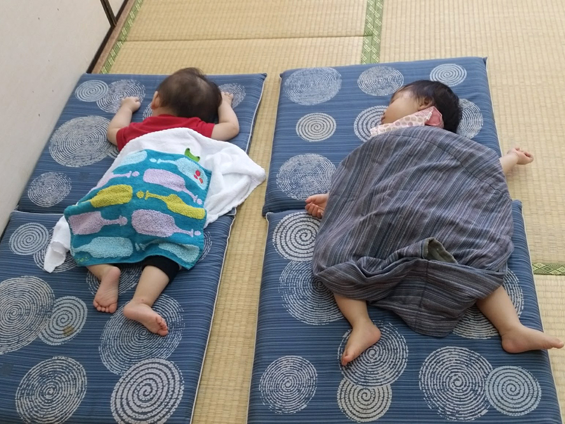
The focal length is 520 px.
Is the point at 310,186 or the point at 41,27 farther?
the point at 41,27

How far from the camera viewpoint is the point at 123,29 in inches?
106

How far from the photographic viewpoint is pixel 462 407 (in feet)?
4.05

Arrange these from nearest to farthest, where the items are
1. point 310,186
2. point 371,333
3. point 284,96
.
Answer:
point 371,333 < point 310,186 < point 284,96

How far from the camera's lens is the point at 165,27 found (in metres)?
2.65

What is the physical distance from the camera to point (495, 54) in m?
2.20

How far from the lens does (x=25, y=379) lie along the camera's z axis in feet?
4.70

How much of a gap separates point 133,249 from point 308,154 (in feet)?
2.24

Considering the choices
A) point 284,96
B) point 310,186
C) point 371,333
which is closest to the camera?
point 371,333

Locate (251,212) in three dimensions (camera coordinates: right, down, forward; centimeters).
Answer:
(-11, 0, 182)

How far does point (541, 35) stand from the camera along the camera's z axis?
2237 mm

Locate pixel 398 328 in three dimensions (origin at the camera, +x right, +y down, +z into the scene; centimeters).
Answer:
(31, 31, 137)

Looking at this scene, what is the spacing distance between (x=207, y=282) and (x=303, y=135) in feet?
2.19

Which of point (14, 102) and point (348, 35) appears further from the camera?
point (348, 35)

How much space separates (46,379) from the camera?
1.43 m

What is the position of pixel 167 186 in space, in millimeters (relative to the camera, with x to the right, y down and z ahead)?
(-360, -78, 1628)

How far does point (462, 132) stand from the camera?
1.78 meters

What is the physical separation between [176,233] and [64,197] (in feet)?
1.79

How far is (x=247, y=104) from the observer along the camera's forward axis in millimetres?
2092

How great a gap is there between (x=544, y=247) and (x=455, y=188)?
1.38 ft

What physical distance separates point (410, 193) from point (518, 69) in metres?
1.08

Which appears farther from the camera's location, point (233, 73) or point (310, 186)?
point (233, 73)

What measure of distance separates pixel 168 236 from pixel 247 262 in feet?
0.92
